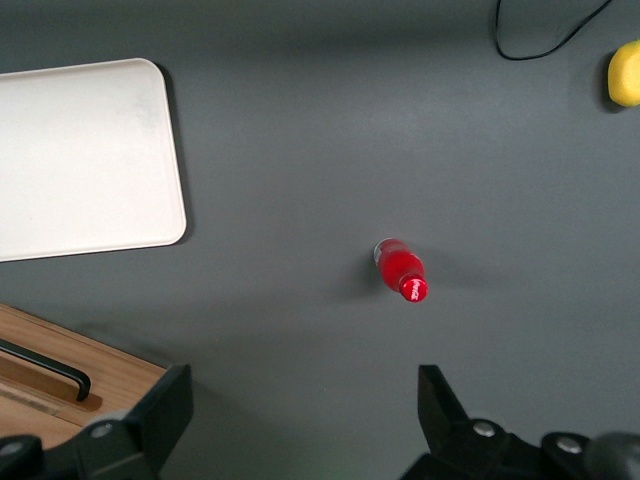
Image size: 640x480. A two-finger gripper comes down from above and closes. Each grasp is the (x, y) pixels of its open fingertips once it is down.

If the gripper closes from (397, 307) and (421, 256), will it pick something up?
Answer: Yes

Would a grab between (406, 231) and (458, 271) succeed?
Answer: No

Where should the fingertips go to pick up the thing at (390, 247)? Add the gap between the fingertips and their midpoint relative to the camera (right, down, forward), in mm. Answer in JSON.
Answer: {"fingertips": [[389, 292], [426, 264]], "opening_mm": 52, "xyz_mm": [94, 43, 438]}

